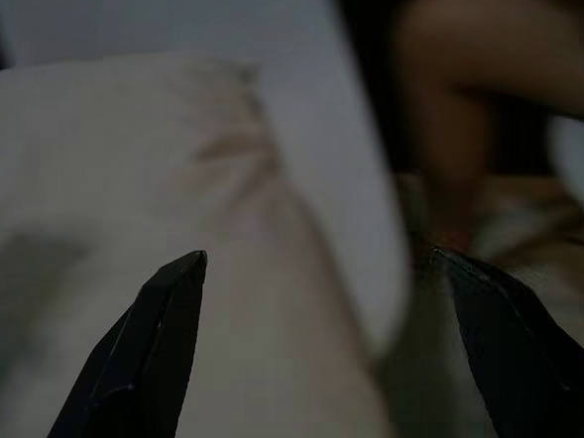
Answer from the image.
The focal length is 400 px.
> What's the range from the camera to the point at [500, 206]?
I'd say 96.3 cm.
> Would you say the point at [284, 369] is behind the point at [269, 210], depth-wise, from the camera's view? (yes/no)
no
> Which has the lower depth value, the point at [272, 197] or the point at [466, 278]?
It looks like the point at [466, 278] is nearer.
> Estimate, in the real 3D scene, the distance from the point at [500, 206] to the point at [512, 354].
That's roughly 99.6 cm.
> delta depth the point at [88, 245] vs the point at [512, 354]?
That's about 21.9 cm.
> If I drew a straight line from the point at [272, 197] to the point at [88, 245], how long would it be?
Around 15.2 cm, point to point.
